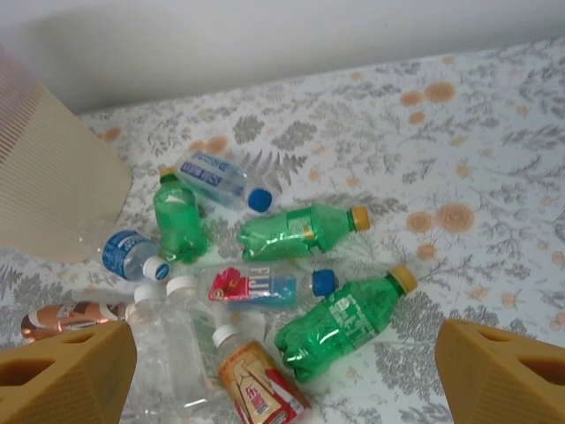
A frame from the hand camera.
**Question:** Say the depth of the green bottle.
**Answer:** About 34.1 cm.

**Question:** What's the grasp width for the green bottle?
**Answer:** About 5.6 cm.

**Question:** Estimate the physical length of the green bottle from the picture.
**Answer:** About 15.7 cm.

